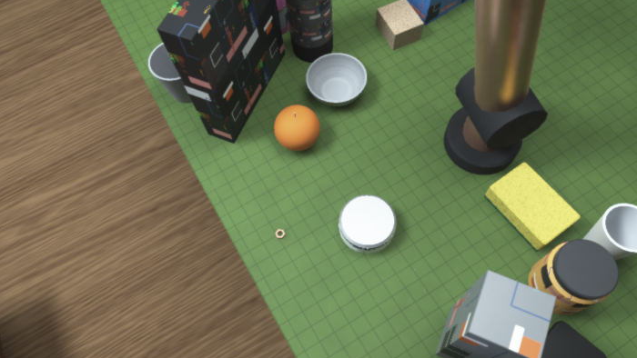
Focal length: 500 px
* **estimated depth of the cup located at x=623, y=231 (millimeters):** 702
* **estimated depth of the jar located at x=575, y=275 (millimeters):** 618
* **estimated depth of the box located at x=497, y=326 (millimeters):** 496
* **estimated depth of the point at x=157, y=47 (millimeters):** 832
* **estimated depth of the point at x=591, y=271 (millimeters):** 619
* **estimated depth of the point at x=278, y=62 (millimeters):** 898
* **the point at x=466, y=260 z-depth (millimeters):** 735
